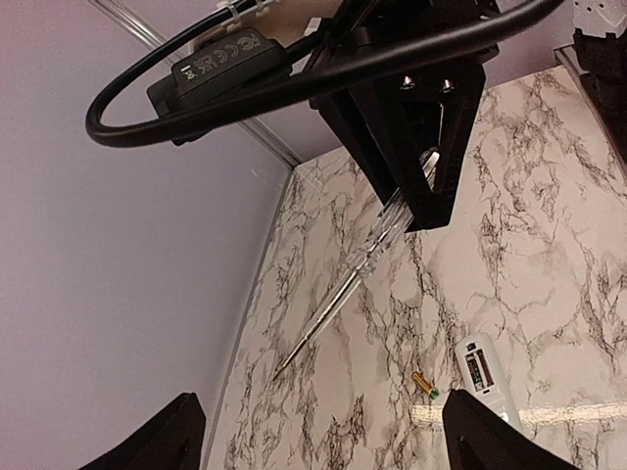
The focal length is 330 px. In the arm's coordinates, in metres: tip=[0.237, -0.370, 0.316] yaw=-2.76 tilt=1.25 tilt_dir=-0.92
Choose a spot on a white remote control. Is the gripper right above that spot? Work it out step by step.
White remote control: pixel (482, 372)
Spot straight below the gripper: (503, 441)
Offset right in the image ≈ -0.004 m
Offset up in the image ≈ 0.081 m
Image right, in the arm's axes = (cos(yaw), sin(yaw)) = (cos(-2.76), sin(-2.76)) = (-0.928, -0.372)
Image up, in the arm's axes = (-sin(yaw), cos(yaw)) = (0.372, -0.928)
Move = offset right × image right + offset up × image up = -0.004 × (-0.928, -0.372) + 0.081 × (0.372, -0.928) = (0.034, -0.074) m
Target = tip + move = (0.237, -0.370) + (0.034, -0.074) = (0.271, -0.444) m
Distance to move = √(0.034² + (-0.074)²) = 0.081 m
Lined up (within 0.02 m)? 0.081 ≥ 0.02, so no
